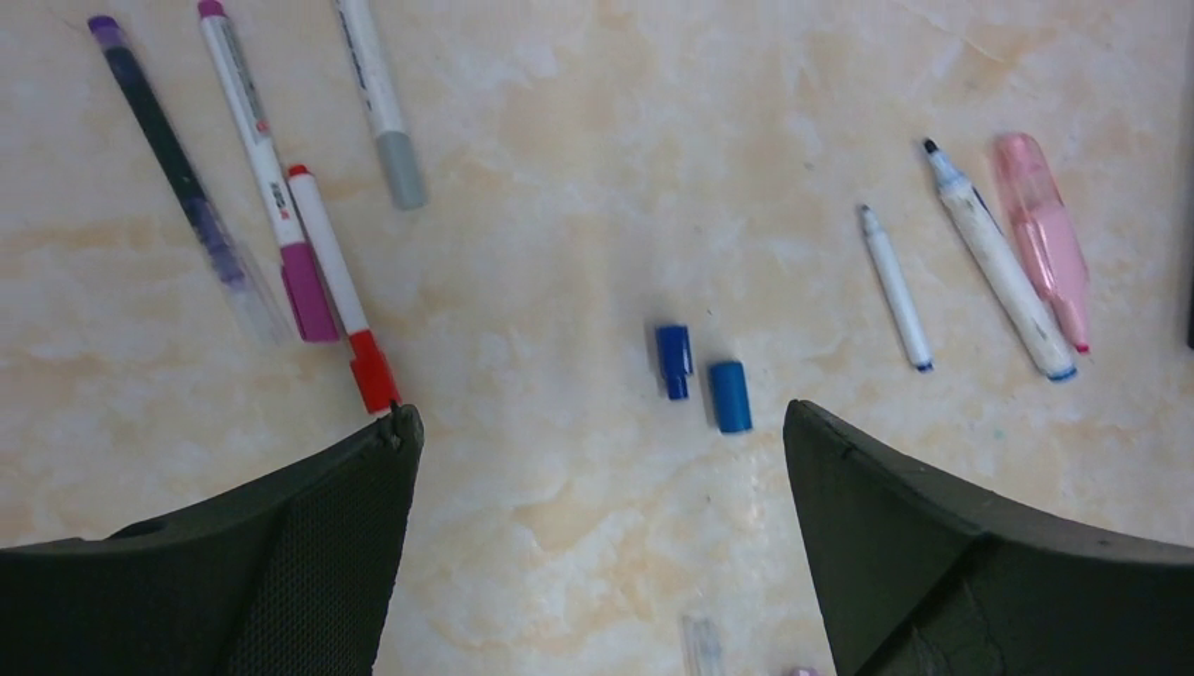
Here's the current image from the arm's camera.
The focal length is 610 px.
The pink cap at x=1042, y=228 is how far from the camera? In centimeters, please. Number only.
29.8
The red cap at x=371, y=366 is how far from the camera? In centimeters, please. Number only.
24.3
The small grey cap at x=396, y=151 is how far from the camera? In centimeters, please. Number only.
25.1
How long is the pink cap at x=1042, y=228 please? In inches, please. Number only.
4.7
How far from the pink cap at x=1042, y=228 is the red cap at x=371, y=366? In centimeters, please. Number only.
32.2
